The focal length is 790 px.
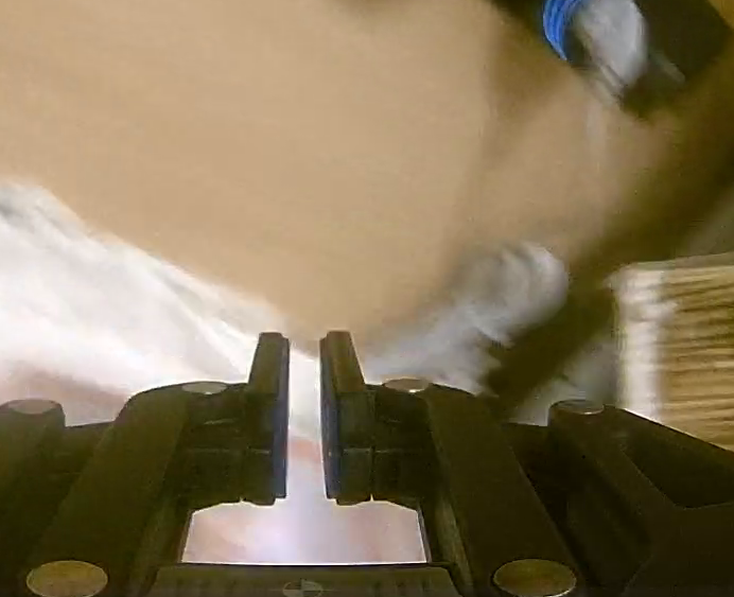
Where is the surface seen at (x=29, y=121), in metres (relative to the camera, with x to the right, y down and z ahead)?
(-0.151, -0.076, 0.326)

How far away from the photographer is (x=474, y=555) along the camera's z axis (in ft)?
0.233

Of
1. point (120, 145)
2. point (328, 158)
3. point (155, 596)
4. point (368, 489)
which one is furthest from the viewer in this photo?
point (328, 158)

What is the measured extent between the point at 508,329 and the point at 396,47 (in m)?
0.203

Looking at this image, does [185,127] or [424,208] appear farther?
[424,208]

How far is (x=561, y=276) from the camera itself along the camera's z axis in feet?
1.701

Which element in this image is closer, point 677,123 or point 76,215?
point 76,215

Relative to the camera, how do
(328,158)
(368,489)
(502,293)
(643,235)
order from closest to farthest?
(368,489)
(328,158)
(502,293)
(643,235)

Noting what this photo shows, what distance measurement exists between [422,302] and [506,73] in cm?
16.9

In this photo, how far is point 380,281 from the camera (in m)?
0.499

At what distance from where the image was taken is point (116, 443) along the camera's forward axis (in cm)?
8.8

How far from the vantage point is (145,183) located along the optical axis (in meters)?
0.377

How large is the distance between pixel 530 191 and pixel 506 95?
82mm

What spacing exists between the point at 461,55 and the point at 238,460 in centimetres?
34.5

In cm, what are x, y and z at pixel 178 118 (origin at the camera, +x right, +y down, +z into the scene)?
(-8.9, -8.4, 36.0)

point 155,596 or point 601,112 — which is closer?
point 155,596

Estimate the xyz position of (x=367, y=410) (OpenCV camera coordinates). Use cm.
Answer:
(0.0, 1.5, 10.7)

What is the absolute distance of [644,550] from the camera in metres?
0.071

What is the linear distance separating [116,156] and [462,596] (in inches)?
13.04

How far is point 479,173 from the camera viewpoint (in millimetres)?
470

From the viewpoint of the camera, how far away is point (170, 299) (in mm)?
394

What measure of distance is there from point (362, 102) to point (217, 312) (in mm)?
143

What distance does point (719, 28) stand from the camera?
0.441 m
